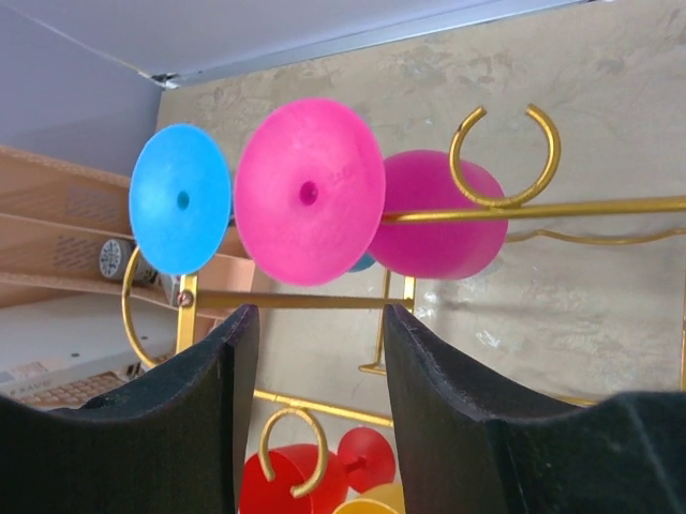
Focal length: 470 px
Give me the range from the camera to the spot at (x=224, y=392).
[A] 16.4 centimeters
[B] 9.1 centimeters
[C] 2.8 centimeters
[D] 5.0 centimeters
B
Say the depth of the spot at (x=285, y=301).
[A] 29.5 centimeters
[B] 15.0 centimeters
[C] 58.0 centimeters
A
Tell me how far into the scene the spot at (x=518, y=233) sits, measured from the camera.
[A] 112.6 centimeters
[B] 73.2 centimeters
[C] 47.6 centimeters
C
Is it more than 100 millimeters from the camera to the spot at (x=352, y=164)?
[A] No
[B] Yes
B
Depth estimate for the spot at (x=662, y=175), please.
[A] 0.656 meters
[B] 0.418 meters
B
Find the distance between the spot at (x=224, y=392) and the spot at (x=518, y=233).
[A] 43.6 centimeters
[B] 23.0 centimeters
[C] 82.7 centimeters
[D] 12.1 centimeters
A
